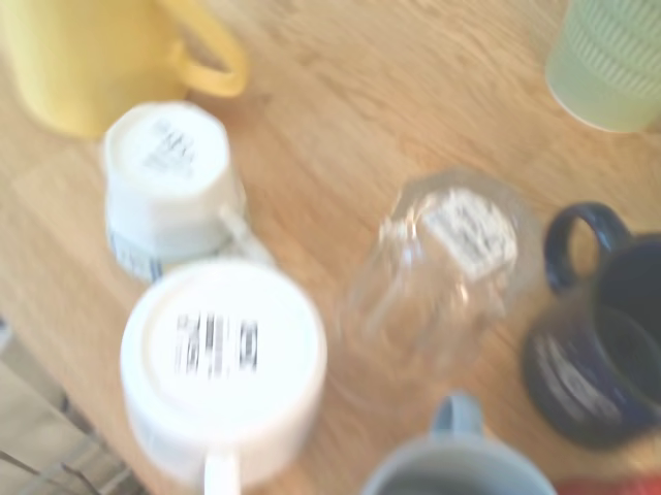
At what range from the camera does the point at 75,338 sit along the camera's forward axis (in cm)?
32.7

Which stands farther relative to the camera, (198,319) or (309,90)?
(309,90)

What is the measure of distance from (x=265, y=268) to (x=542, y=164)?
24.8cm

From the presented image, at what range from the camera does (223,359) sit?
26.0 cm

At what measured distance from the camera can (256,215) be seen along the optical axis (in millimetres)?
374

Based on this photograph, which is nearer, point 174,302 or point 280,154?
point 174,302

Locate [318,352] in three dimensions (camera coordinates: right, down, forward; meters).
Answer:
(-0.009, 0.043, 0.262)

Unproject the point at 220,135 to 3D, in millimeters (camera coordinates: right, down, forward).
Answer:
(-58, -57, 303)

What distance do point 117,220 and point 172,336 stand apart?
8.2 centimetres

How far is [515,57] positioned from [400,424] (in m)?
0.299

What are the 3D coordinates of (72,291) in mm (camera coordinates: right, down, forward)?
(-143, 22, 336)

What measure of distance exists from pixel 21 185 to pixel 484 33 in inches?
13.62

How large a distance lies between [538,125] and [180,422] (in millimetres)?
331

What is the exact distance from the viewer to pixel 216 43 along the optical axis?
352 millimetres

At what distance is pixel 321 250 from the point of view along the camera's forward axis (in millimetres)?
372

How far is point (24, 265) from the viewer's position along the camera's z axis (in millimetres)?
337

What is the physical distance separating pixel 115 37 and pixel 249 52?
119 mm

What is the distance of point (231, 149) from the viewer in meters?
0.392

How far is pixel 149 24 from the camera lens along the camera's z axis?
13.33 inches

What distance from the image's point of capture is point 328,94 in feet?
1.400

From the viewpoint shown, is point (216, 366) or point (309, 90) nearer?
point (216, 366)
